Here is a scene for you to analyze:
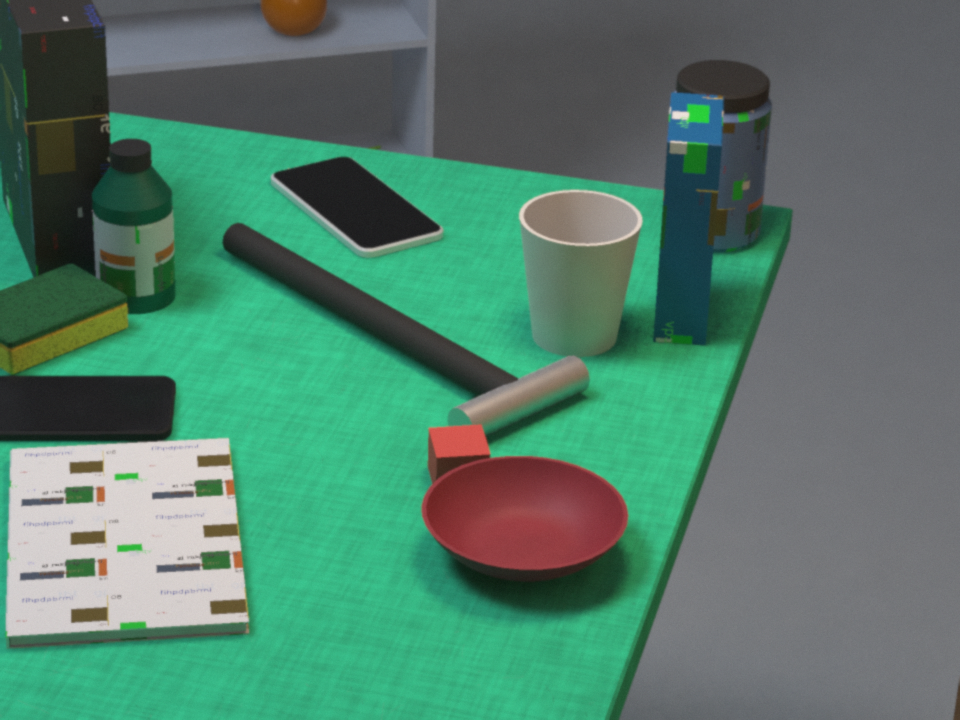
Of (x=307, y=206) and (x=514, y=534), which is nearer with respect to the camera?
(x=514, y=534)

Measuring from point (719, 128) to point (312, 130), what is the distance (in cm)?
216.4

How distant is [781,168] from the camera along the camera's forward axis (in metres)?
3.864

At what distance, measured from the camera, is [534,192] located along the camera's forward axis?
6.847 ft

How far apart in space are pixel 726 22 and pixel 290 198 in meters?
2.403

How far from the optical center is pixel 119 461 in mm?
1701

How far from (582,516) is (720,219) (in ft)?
1.328

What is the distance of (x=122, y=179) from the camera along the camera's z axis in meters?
1.852

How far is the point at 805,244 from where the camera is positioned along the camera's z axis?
3.651m

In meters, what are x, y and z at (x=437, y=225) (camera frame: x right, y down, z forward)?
(-0.033, -0.105, 2.013)

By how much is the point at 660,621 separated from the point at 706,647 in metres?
0.066

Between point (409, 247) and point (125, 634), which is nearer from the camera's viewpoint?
point (125, 634)

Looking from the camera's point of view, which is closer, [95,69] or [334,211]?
[95,69]

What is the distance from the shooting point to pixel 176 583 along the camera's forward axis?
158.3 centimetres

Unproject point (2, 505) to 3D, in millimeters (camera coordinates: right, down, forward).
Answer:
(-309, 94, 1669)

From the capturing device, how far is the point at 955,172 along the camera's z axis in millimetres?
3869

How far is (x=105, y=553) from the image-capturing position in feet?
5.277
